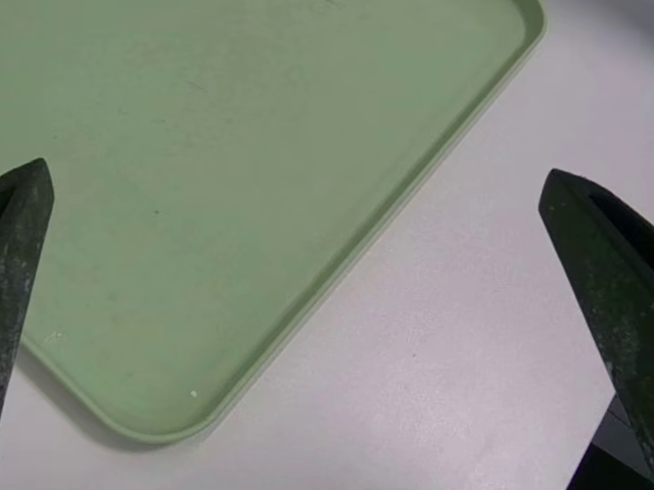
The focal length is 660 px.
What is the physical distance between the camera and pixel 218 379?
29.3 cm

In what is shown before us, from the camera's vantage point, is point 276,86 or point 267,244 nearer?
point 267,244

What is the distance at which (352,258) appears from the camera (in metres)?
0.33

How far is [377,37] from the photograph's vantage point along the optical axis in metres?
0.41

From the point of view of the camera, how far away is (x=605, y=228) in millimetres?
108

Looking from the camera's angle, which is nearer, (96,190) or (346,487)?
(346,487)

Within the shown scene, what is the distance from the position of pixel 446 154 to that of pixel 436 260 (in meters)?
0.07

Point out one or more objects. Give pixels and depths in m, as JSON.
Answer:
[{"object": "pale green tray", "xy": [165, 38], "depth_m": 0.361}]

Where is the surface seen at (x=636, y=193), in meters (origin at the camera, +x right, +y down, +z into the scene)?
(0.180, -0.031, 0.410)

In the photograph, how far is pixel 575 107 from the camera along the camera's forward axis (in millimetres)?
427

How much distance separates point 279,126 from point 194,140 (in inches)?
1.90

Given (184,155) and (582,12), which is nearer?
(184,155)

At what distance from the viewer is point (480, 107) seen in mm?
398

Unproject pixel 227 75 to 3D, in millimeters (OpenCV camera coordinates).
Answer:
(-56, -96, 362)

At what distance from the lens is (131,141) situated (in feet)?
1.08

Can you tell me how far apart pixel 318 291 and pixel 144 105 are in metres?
0.13

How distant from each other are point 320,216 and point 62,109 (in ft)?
0.47

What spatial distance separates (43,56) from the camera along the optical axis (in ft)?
1.10
